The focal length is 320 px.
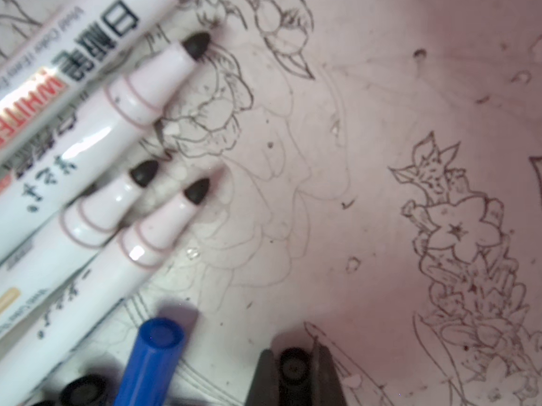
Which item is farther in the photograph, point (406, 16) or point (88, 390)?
point (88, 390)

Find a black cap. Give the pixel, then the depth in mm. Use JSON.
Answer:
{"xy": [294, 366], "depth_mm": 96}

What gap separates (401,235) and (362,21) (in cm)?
5.4

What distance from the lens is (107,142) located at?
75 mm

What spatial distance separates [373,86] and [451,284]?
0.058 metres

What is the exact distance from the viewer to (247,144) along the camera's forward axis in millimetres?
84

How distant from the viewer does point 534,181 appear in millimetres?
82

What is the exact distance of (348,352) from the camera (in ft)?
0.324

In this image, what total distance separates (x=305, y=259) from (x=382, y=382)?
46mm

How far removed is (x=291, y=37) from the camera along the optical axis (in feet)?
0.252

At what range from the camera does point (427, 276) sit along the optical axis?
9.1cm

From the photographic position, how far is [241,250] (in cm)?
9.2

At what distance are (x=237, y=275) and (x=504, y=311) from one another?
0.262 feet

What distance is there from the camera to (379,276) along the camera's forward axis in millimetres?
92

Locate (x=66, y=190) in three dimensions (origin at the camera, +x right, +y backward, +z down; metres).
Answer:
(-0.049, -0.081, -0.003)

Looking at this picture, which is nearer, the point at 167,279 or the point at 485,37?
the point at 485,37

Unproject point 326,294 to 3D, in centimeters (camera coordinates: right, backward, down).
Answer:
(1.6, -9.4, 2.5)
